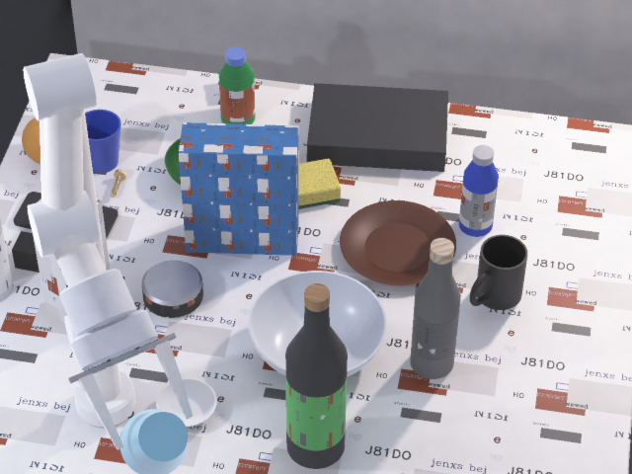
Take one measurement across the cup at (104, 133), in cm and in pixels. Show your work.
Real size ~ 9.2 cm
Edges: (102, 110), (109, 170)
Size in pixels = sqrt((109 - 102)**2 + (170 - 110)**2) = 60 px
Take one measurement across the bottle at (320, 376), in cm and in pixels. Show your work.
Real size ~ 7.4 cm
Edges: (285, 376), (346, 376)
Size in pixels = 346 - 285 = 61 px
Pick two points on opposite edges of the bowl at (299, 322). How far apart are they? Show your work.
Real size ~ 18.7 cm
Edges: (248, 321), (386, 325)
Size in pixels = sqrt((386 - 248)**2 + (325 - 321)**2) = 138 px
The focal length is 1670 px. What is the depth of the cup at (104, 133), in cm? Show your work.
Distance = focal length * real size / size in pixels = 1670 * 9.2 / 60 = 256.1 cm
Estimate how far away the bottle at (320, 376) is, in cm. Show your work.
Distance = focal length * real size / size in pixels = 1670 * 7.4 / 61 = 202.6 cm
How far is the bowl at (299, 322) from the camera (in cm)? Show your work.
Distance = focal length * real size / size in pixels = 1670 * 18.7 / 138 = 226.3 cm
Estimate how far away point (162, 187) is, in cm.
250.8
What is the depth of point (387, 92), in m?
2.60
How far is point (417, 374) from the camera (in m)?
2.27
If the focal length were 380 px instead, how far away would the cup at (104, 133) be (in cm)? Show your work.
Distance = focal length * real size / size in pixels = 380 * 9.2 / 60 = 58.3 cm
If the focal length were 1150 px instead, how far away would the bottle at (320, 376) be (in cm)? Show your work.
Distance = focal length * real size / size in pixels = 1150 * 7.4 / 61 = 139.5 cm
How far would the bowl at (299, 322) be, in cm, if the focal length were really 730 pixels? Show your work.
Distance = focal length * real size / size in pixels = 730 * 18.7 / 138 = 98.9 cm
